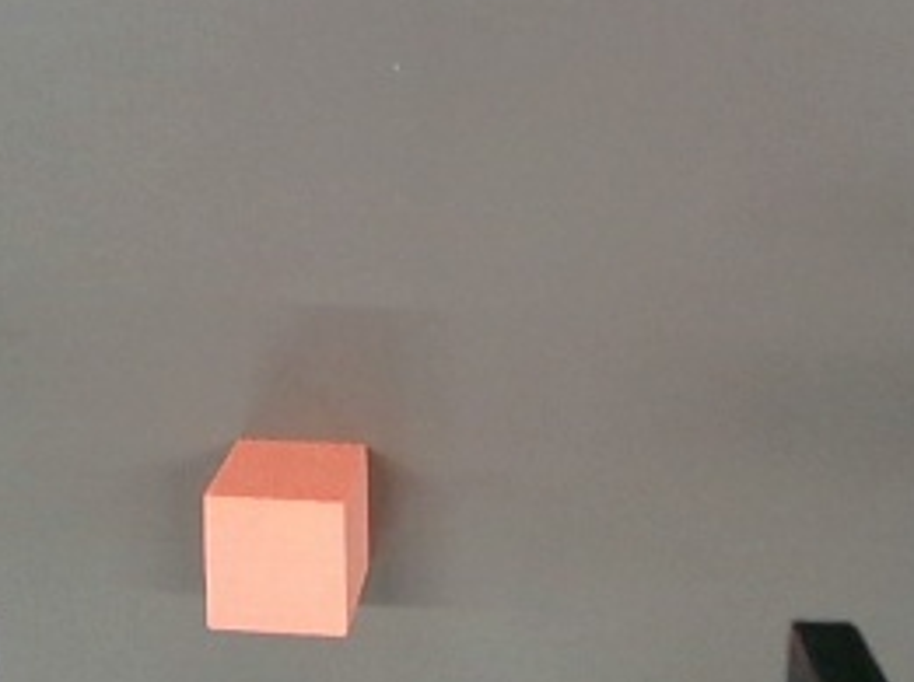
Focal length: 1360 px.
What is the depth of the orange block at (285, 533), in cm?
59.0
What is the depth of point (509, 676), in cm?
64.5
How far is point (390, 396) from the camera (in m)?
0.62
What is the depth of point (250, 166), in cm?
59.5
